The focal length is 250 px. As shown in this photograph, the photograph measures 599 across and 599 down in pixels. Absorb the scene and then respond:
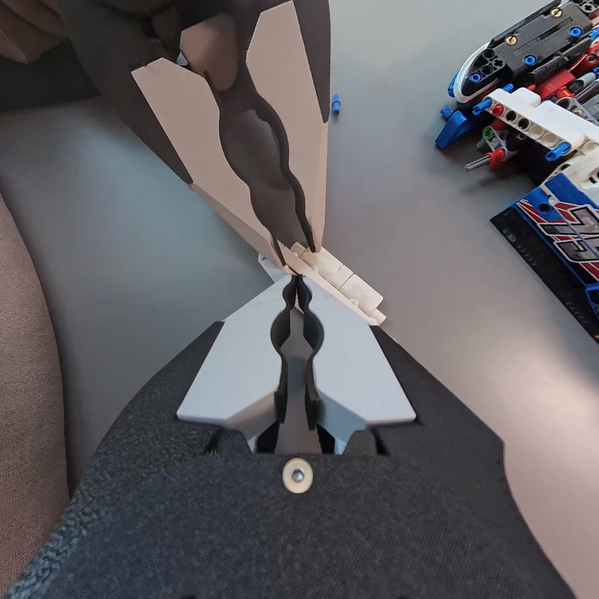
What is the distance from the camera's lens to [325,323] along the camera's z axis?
9.6 centimetres

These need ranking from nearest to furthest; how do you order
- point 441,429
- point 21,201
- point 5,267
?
1. point 441,429
2. point 5,267
3. point 21,201

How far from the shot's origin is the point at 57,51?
18.2cm

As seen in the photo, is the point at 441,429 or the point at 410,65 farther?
the point at 410,65

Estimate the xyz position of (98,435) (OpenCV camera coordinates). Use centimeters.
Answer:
(-12.1, 8.2, 15.1)

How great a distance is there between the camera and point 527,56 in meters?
0.142

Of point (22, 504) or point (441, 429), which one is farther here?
point (22, 504)

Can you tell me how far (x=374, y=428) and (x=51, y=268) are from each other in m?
0.221

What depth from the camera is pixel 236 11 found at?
0.095 m

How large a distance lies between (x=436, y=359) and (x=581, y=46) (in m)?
0.195

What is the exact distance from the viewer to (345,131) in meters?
0.178

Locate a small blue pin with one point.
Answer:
[335, 104]

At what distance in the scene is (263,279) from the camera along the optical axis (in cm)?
16.4

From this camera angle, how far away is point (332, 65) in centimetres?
18.7

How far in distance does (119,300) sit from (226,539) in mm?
167

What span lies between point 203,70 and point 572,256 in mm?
220

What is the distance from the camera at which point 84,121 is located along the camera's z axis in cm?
18.6

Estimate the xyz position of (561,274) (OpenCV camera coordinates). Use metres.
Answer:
(0.157, -0.015, 0.150)
